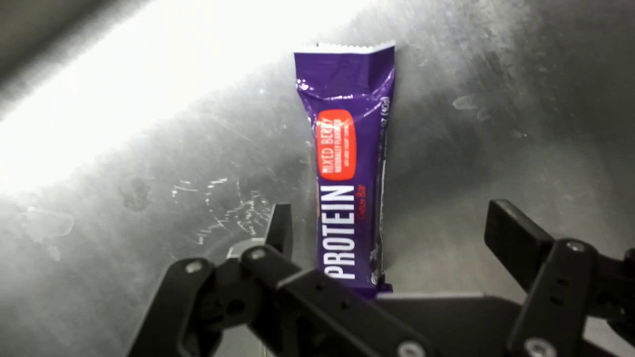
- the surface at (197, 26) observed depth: 7.4in.
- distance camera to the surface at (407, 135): 7.6in.
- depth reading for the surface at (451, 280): 8.4in.
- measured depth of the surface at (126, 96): 8.0in.
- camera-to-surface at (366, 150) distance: 7.1in.
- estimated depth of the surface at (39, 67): 7.9in.
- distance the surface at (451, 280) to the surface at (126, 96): 8.5in.
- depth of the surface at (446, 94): 7.3in.
